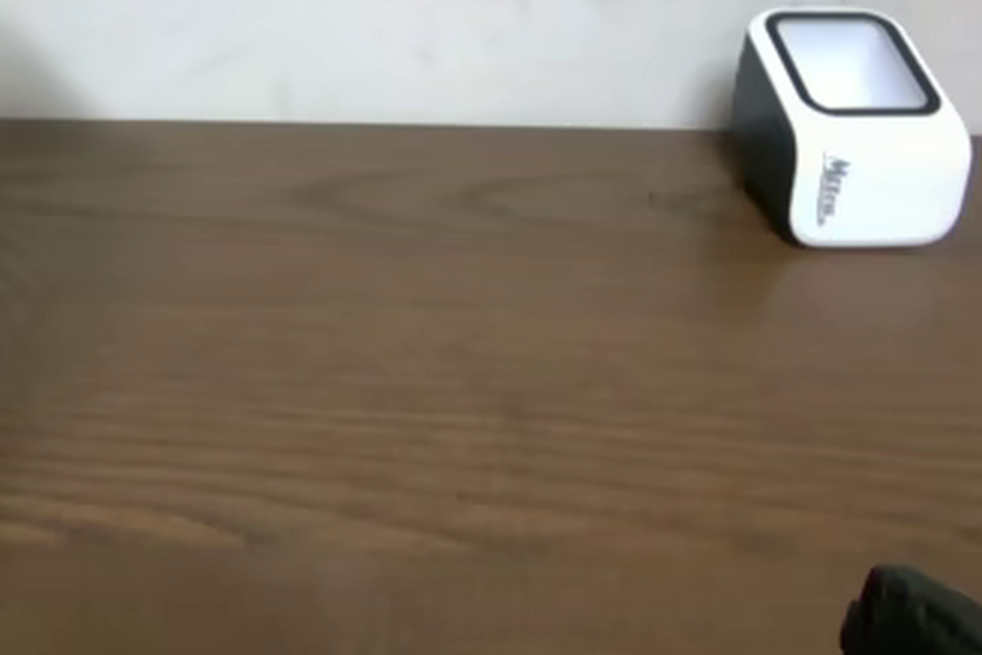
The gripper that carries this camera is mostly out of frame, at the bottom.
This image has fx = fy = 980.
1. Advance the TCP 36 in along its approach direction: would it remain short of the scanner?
No
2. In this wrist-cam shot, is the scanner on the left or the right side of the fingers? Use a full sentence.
To bring the tool in line with the scanner, nudge it right.
